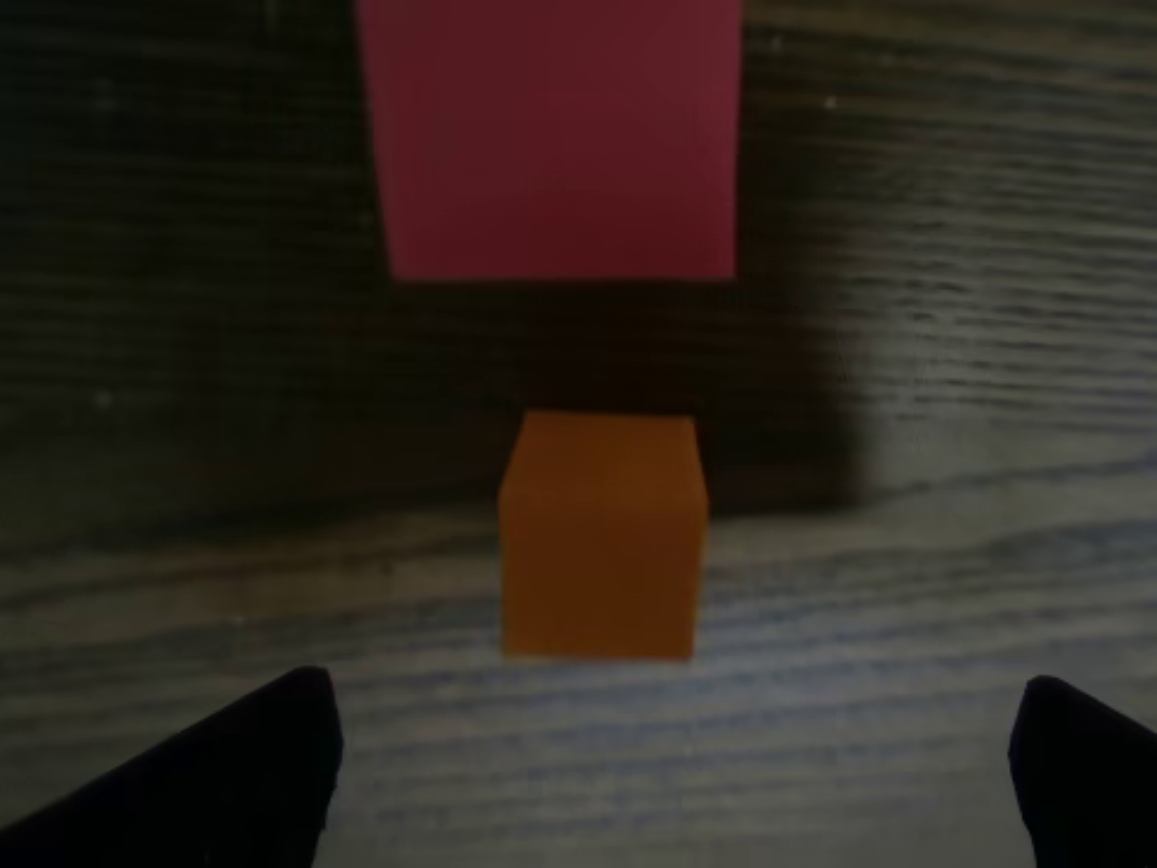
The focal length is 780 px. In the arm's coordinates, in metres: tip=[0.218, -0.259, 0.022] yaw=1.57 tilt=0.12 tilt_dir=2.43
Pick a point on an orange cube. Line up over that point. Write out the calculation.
Orange cube: at (603, 534)
Spot straight below the gripper: (665, 679)
Gap right in the picture ≈ -0.009 m
Gap up in the picture ≈ 0.022 m
Picture right, in the arm's axes = (cos(yaw), sin(yaw)) = (cos(1.57), sin(1.57)) = (0.001, 1.000)
Picture up, in the arm's axes = (-sin(yaw), cos(yaw)) = (-1.000, 0.001)
Move = gap right * picture right + gap up * picture up = -0.009 * (0.001, 1.000) + 0.022 * (-1.000, 0.001) = (-0.022, -0.009) m
New position = tip + move = (0.218, -0.259) + (-0.022, -0.009) = (0.196, -0.268) m
Length of the move = sqrt((-0.022)^2 + (-0.009)^2) = 0.024 m
Lined up already (within 0.02 m)? 0.024 >= 0.02, so no
